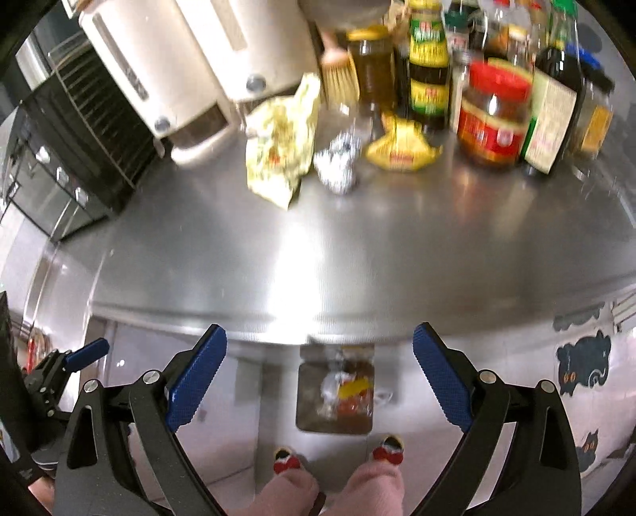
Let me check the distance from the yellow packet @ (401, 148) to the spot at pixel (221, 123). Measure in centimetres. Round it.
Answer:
~32 centimeters
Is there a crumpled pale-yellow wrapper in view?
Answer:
Yes
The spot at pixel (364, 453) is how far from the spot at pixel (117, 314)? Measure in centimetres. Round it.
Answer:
~90 centimeters
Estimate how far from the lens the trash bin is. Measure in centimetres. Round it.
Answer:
~55 centimeters
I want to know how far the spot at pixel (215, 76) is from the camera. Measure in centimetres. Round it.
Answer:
~29 centimeters
